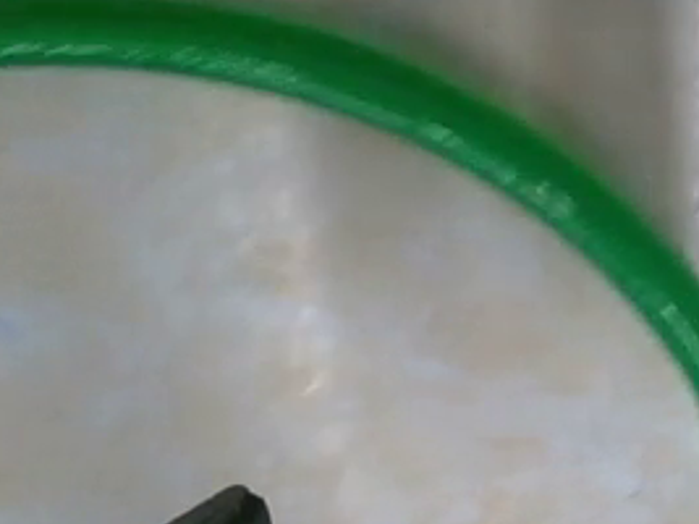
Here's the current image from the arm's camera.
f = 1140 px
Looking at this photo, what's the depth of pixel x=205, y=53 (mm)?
200 mm
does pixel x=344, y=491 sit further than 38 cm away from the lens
No
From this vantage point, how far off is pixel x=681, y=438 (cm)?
21.8 cm
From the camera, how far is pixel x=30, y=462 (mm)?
236 mm
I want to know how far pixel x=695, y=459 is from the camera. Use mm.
219 mm
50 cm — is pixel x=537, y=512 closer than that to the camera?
Yes
